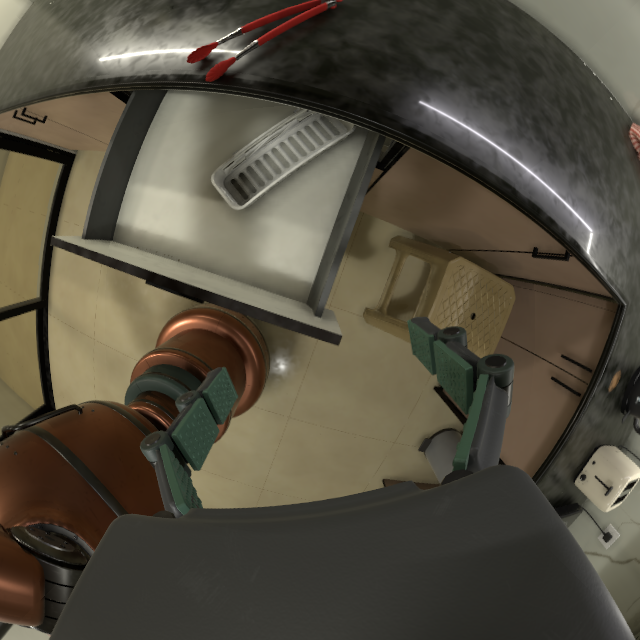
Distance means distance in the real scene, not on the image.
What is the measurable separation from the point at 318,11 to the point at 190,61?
22.3 centimetres

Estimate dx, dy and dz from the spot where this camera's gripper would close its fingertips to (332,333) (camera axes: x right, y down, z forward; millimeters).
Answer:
(20, -8, 246)

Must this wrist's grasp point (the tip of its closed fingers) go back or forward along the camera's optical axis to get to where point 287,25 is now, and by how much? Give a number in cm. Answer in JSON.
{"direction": "forward", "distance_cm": 7.6}

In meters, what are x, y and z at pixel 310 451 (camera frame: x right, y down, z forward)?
(-0.052, 0.717, 1.378)

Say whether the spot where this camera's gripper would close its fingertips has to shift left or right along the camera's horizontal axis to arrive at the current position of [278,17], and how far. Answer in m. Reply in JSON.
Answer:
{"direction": "left", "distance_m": 0.066}

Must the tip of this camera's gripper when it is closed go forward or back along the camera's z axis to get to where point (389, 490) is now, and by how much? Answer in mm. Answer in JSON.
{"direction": "back", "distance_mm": 122}

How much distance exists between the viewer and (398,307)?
120.1 cm

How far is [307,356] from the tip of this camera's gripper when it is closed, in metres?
1.086

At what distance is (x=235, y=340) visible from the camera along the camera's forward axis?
1011 mm

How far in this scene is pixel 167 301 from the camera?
3.818 ft

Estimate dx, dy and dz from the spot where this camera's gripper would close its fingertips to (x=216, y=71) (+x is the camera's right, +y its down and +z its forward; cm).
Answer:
(-14.9, -39.0, 9.3)

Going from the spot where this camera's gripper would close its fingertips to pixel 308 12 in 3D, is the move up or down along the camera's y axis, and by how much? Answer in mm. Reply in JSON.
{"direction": "up", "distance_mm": 513}

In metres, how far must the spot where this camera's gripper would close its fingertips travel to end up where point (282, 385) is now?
1.158

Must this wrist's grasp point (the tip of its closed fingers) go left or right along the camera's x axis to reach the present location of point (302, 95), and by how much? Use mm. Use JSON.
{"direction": "left", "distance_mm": 24}

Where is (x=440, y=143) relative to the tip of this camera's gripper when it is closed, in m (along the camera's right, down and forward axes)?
(0.177, -0.287, 0.148)

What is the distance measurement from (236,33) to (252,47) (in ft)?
0.173

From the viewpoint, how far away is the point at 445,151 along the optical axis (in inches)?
12.57

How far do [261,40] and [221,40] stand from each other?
6.9 centimetres

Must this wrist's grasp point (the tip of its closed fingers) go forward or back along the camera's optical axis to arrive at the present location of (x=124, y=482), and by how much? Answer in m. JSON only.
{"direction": "forward", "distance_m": 0.131}

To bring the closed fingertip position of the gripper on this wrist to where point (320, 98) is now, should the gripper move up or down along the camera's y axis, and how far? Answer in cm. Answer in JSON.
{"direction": "up", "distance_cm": 34.1}
